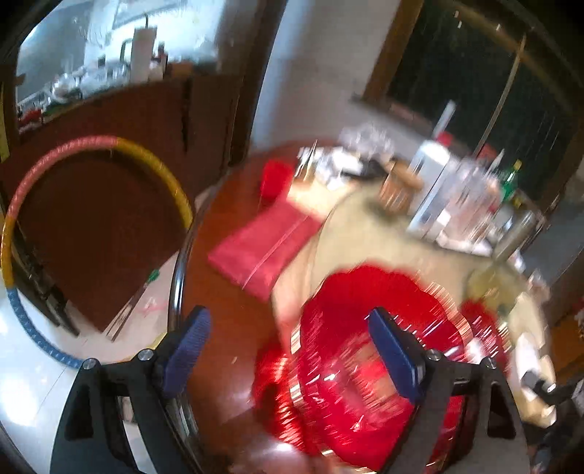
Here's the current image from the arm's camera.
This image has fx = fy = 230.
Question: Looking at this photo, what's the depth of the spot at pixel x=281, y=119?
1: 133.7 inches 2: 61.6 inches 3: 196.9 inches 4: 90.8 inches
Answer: 2

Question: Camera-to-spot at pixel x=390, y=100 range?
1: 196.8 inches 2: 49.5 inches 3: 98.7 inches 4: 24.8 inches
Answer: 2

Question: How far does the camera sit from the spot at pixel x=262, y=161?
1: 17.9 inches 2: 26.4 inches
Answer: 1

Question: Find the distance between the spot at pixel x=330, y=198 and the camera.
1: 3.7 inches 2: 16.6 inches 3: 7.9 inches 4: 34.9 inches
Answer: 2

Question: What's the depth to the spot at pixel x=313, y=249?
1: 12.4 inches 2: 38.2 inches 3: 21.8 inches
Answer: 1

